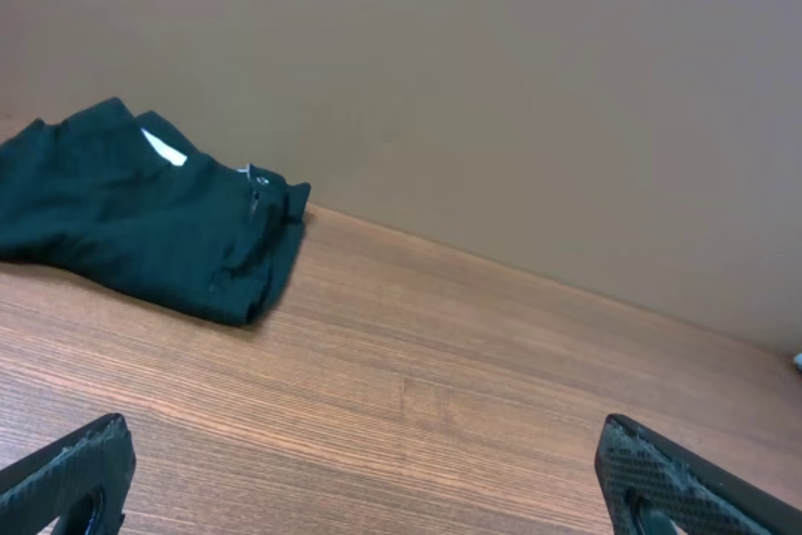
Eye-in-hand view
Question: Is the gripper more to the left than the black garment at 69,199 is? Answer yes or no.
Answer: no

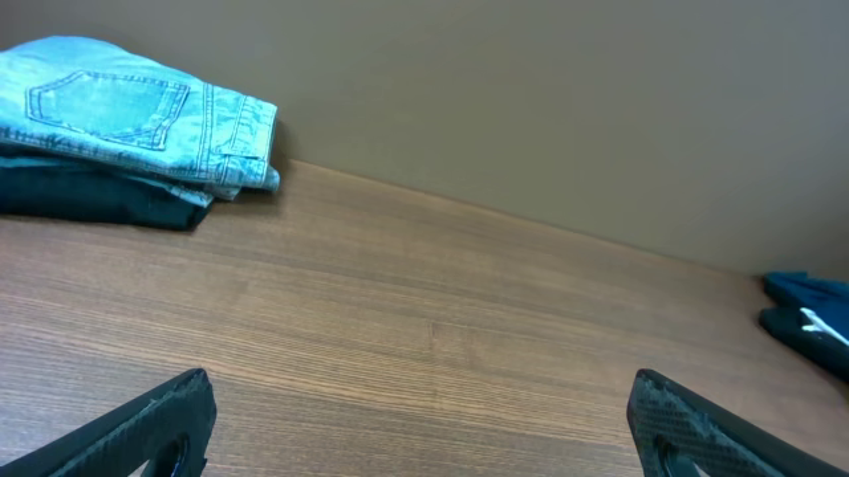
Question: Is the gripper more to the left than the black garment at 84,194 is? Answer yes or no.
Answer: no

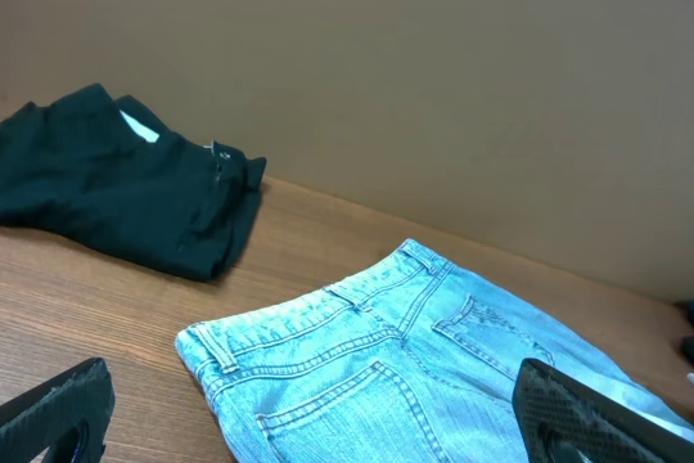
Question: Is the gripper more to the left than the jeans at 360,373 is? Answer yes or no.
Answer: yes

